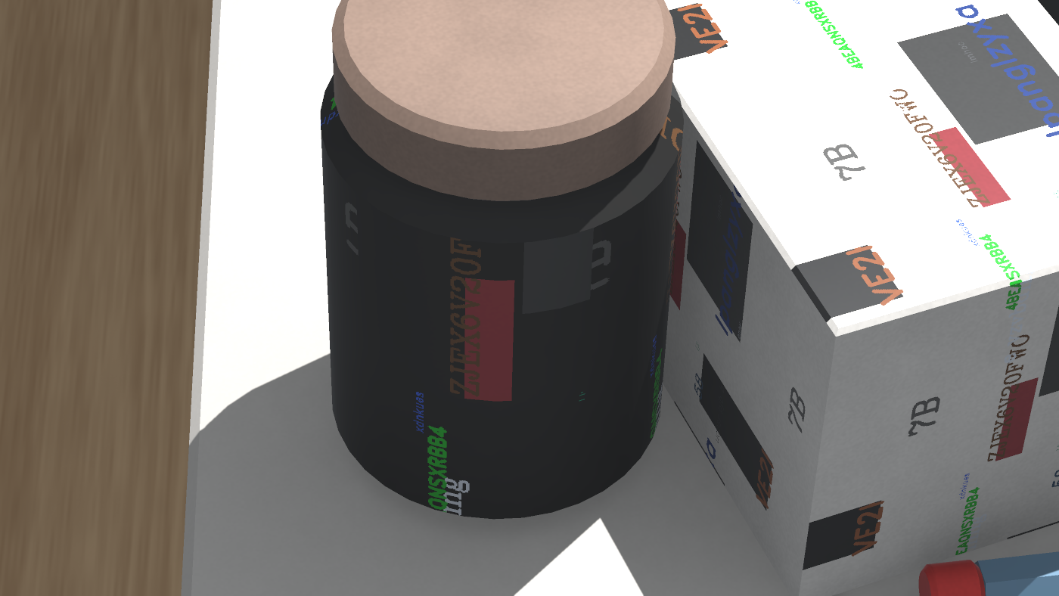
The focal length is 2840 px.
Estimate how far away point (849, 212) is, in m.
0.466
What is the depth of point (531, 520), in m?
0.509
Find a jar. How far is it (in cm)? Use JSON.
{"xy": [499, 244], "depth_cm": 45.3}
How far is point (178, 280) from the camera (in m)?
1.616
